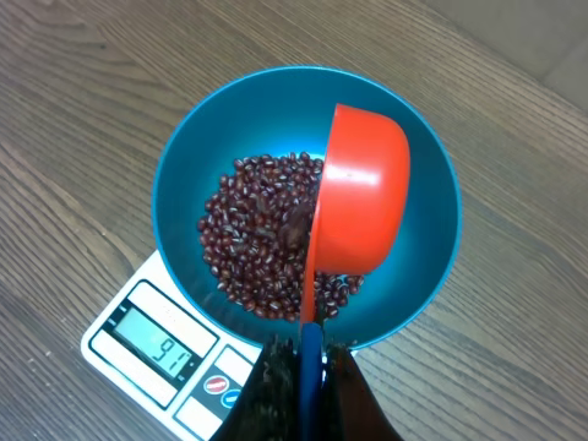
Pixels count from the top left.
Give me the direct distance from the point at <425, 294> to the point at <7, 379>. I need it in centimeters. Round it. Write numbers in words.
Twenty-seven centimetres
Give me the direct distance from the point at <399, 315> to the point at <472, 308>. I need it in centimeters. Round it. Write numbers in words.
Thirteen centimetres
Give me the direct distance from the point at <43, 301> to the point at <412, 22>. I need it in centimeters. Round it. Write numbers in words.
Forty-one centimetres
Compare the depth of the point at <131, 342> and the point at <425, 294>; which is closer to the camera?
The point at <425, 294>
Is the point at <412, 22> at less than 19 centimetres from the camera? (Y/N)
N
Can you tell how far the point at <7, 379> is from the camera in centimeters? Round it. Write numbers in words.
Twenty-seven centimetres
the camera and the point at <43, 301> more than 18 centimetres apart? (Y/N)
Y
